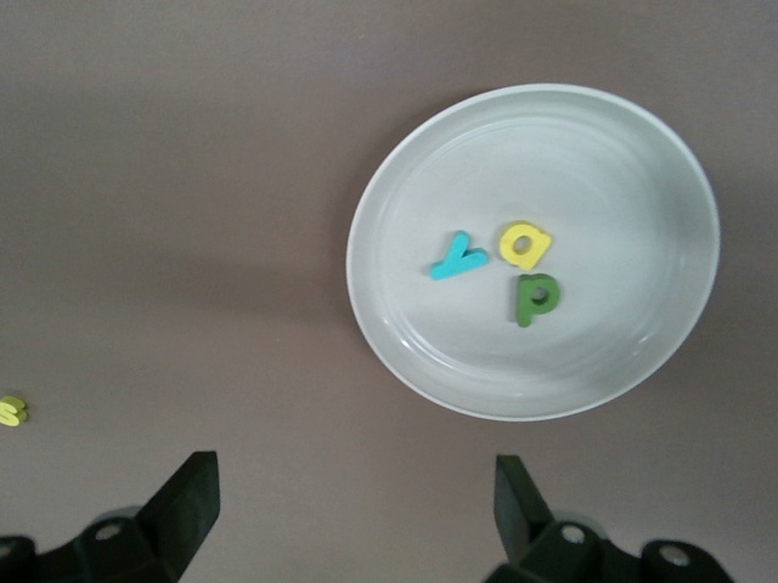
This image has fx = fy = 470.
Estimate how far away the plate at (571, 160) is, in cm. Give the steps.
Real size ≈ 19.5 cm
Opposite edges: (347, 252), (717, 252)
Size in the image = 717 - 347 = 370 px
Distance = focal length * real size / size in the image = 470 * 19.5 / 370 = 24.8 cm
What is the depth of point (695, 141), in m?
0.24
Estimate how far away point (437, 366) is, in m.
0.30
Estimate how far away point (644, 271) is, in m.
0.27
